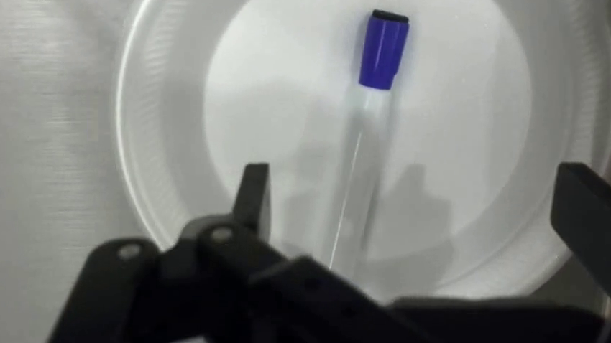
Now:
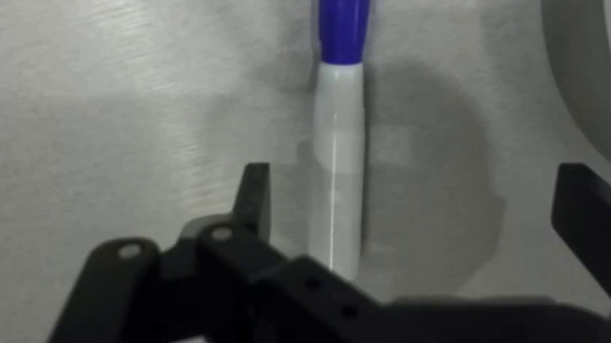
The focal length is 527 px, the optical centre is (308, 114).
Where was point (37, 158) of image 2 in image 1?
out of view
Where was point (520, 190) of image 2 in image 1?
[57, 279]
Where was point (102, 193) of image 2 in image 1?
out of view
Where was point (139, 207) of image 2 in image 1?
out of view
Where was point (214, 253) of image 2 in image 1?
on the gripper
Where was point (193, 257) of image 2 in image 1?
on the gripper
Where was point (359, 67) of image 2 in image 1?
moved
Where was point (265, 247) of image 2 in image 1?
on the gripper
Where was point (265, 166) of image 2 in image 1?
on the gripper
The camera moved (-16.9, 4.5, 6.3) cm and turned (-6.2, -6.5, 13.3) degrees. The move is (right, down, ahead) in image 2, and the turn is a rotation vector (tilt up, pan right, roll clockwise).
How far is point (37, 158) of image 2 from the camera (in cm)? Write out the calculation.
Same point in image 1: out of view, so can't triangulate
Depth: about 21.3 cm
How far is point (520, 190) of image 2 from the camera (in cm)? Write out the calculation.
Same point in image 1: (57, 279)
Lens distortion: small
With the camera's turn undone = (57, 279) rotated by (6.2, 6.5, -13.3) degrees = (167, 256)
Disparity in x = 167 - 520 = -353 px
Pixels from centre = 167 - 308 = -141 px
Depth = (focal length * move right - pixels from centre * move ahead) / disparity = (527 * (-16.9) - (-141) * 6.3) / (-353) = (-8906.3 - (-888.3)) / (-353) = -8018 / (-353) = 22.7 cm
